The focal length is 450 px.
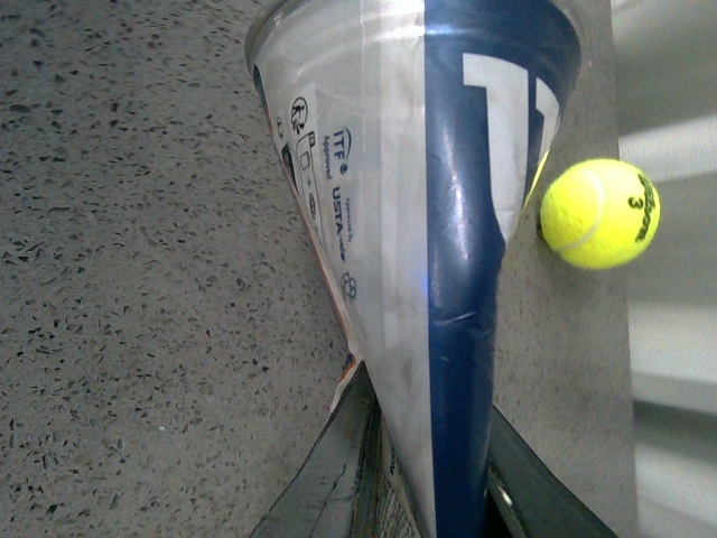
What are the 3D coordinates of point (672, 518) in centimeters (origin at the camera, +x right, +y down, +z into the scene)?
(27.4, 21.3, 38.6)

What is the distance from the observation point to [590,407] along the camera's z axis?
34.2 cm

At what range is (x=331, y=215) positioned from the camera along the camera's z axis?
7.1 cm

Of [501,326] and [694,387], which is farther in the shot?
[694,387]

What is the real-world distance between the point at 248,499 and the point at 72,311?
0.315 ft

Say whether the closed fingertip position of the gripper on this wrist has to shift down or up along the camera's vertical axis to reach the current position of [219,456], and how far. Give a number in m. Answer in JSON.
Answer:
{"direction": "down", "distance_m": 0.046}

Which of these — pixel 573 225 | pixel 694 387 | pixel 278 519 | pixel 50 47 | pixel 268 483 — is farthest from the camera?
pixel 694 387

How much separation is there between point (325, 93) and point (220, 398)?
0.132 meters

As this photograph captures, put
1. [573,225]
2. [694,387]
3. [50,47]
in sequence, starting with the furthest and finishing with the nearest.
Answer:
[694,387] → [573,225] → [50,47]

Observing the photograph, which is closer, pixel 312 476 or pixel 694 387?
pixel 312 476

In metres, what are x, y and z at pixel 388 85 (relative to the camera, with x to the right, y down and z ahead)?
(0.004, -0.027, 0.064)

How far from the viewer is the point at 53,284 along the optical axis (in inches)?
5.41

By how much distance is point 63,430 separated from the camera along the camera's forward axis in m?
0.138

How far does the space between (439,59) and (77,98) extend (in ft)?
0.434

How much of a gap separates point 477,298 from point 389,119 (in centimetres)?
2.9

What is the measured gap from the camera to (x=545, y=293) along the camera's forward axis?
1.004 feet

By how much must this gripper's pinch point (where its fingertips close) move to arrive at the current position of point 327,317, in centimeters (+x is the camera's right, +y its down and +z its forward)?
(-2.2, -0.3, 9.8)

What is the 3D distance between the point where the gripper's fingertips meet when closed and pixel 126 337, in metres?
0.099

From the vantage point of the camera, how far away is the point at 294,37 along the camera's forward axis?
0.073m

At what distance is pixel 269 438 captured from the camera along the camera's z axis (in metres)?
0.180

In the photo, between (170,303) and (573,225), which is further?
(573,225)

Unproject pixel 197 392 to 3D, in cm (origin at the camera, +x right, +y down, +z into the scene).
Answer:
(-5.9, 4.3, 16.3)

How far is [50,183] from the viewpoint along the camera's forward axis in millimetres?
137

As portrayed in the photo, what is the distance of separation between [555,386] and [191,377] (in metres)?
0.252

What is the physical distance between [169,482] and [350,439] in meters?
0.116

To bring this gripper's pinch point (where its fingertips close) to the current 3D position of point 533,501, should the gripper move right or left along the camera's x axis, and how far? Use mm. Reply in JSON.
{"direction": "right", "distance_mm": 16}

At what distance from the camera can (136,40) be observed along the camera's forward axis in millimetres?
153
